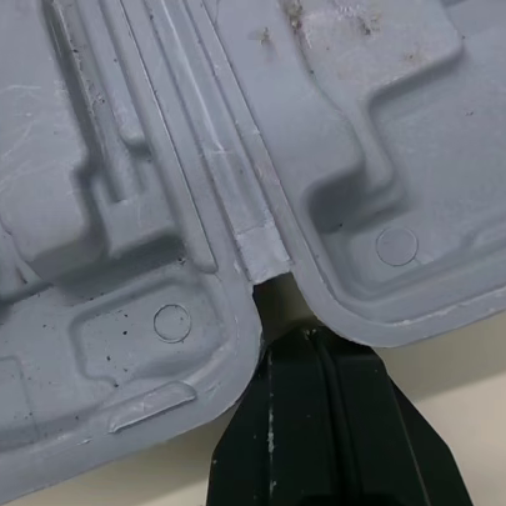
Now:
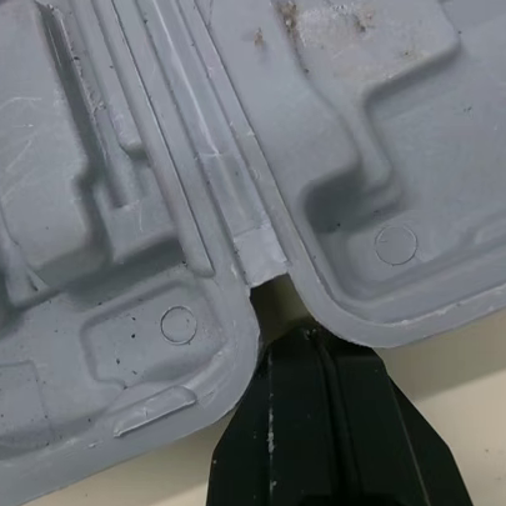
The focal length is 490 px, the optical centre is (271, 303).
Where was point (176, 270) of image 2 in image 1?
[172, 267]
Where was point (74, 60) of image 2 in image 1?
[73, 52]
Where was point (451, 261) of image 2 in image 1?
[449, 266]
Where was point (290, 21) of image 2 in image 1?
[296, 22]
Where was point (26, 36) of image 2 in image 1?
[27, 24]
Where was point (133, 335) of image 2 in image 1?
[124, 332]
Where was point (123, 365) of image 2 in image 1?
[113, 362]
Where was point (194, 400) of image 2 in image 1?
[194, 396]
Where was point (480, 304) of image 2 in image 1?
[480, 307]
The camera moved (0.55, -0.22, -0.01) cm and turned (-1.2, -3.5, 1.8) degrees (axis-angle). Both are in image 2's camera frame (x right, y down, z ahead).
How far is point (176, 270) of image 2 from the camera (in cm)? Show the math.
In image 1: (172, 267)
Lens distortion: small
With the camera's turn undone = (172, 267) rotated by (1.2, 3.5, -1.8) degrees = (201, 260)
Parallax in x = 201 - 176 = 25 px
Pixels from centre = 201 - 271 = -70 px
Depth = (focal length * move right - pixels from centre * move ahead) / parallax = (490 * 0.55 - (-70) * (-0.01)) / 25 = (269.5 - 0.7) / 25 = 268.8 / 25 = 10.8 cm
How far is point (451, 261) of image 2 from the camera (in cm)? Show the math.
In image 1: (449, 266)
Lens distortion: small
With the camera's turn undone = (449, 266) rotated by (1.2, 3.5, -1.8) degrees = (483, 248)
Parallax in x = 483 - 451 = 32 px
Pixels from centre = 483 - 271 = 212 px
Depth = (focal length * move right - pixels from centre * move ahead) / parallax = (490 * 0.55 - 212 * (-0.01)) / 32 = (269.5 - (-2.12)) / 32 = 271.62 / 32 = 8.5 cm
